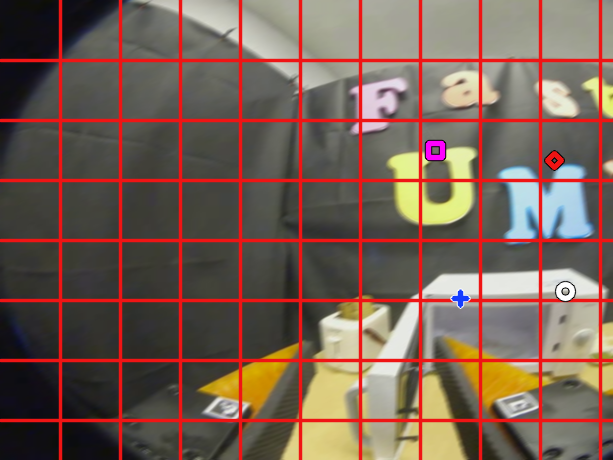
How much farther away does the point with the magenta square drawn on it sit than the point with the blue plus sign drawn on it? 17.2 inches
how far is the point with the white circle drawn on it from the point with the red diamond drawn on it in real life 26.4 inches
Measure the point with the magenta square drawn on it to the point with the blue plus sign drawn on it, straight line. 28.3 inches
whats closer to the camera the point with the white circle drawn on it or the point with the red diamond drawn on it the point with the white circle drawn on it
